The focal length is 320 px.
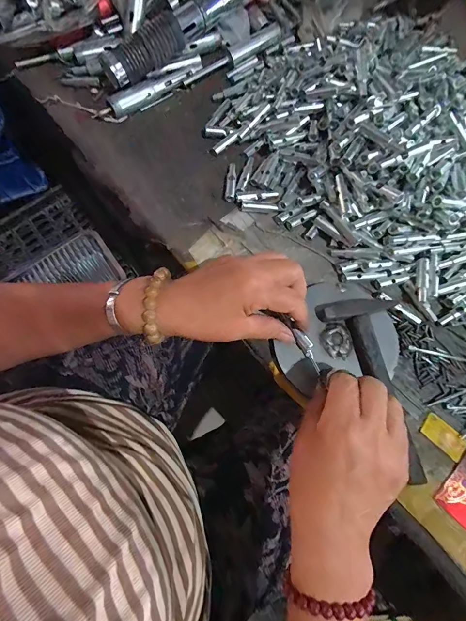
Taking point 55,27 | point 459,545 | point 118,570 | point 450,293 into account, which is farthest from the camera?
point 55,27

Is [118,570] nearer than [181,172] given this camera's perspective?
Yes

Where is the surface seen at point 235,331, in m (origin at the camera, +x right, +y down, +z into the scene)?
(0.002, 0.019, 0.292)

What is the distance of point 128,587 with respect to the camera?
0.223m

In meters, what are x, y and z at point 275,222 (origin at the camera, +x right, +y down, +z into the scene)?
(0.050, -0.103, 0.378)

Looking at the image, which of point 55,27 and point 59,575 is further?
point 55,27

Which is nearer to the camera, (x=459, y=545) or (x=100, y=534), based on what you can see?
(x=100, y=534)

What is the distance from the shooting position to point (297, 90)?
1.262 feet

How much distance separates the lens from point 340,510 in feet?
0.745

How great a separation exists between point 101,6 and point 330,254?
1.477ft

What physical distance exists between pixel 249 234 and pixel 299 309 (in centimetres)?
12.7

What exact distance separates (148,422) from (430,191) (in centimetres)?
42.6

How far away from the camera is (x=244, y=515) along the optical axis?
0.373 metres

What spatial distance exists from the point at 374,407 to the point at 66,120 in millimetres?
486

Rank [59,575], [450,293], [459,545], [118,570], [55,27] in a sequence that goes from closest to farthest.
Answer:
[59,575] < [118,570] < [459,545] < [450,293] < [55,27]

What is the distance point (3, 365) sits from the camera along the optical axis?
321 mm

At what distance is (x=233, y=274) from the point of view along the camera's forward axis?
0.276 meters

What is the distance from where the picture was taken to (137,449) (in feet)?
1.200

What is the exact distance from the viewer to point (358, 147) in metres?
0.349

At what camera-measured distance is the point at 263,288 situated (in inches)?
10.81

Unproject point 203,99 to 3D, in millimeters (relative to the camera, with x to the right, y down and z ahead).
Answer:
(-40, -282, 429)

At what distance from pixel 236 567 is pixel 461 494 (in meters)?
0.248

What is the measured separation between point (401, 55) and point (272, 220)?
257 millimetres
